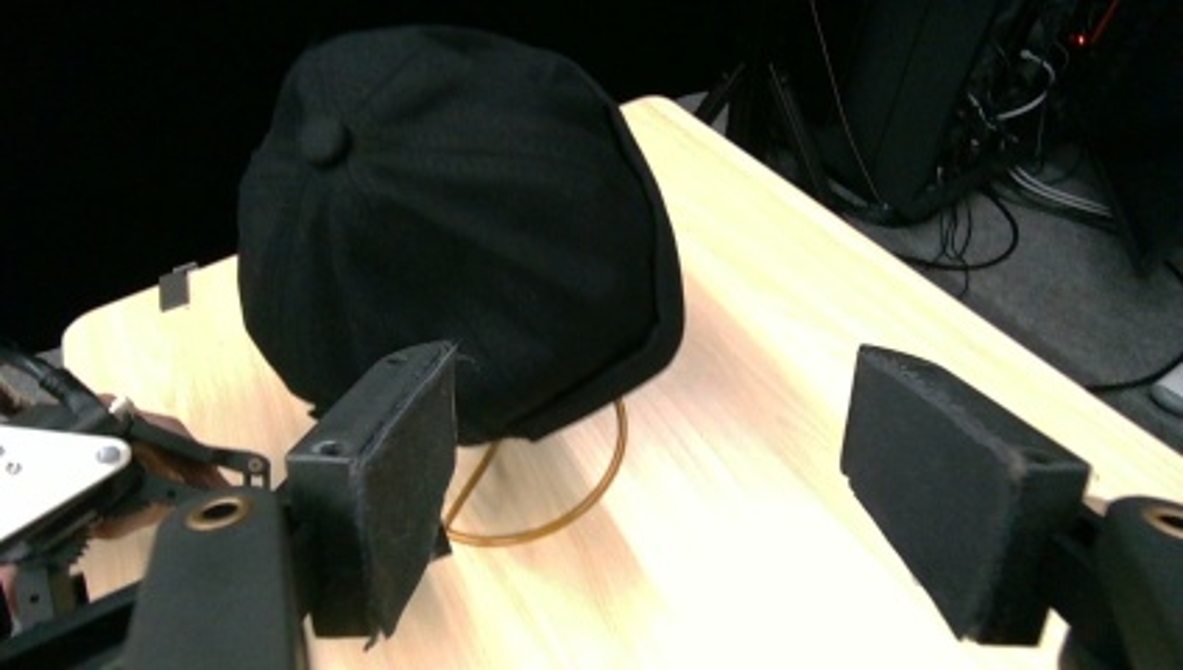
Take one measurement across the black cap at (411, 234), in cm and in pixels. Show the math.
True size: about 16.0 cm
Opposite edges: (241, 234), (671, 234)
Size in pixels = 671 - 241 = 430 px
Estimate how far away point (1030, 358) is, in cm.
41.5
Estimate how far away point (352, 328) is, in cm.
20.6
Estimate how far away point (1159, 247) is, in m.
1.164
